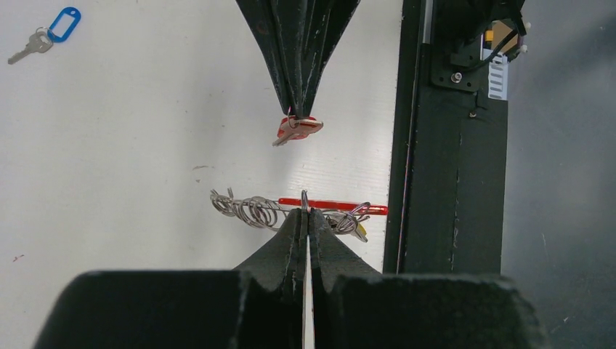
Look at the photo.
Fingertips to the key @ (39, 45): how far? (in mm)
That's about 432 mm.
